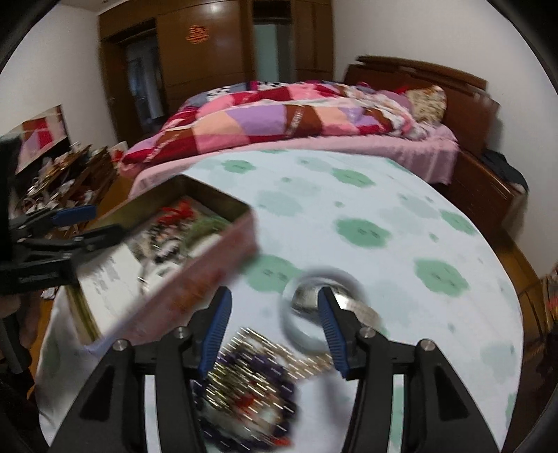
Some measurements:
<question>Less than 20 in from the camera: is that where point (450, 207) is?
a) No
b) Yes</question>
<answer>b</answer>
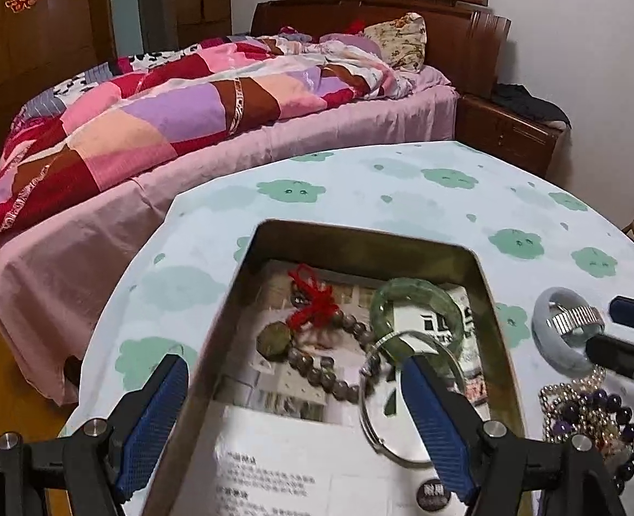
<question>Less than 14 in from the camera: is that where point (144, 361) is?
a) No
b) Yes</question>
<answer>b</answer>
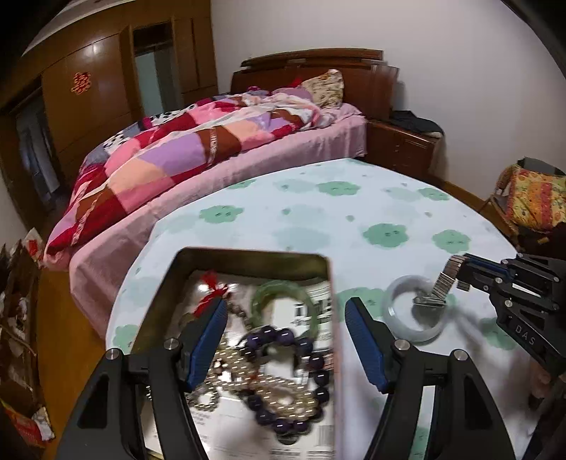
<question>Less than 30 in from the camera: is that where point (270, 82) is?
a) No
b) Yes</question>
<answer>a</answer>
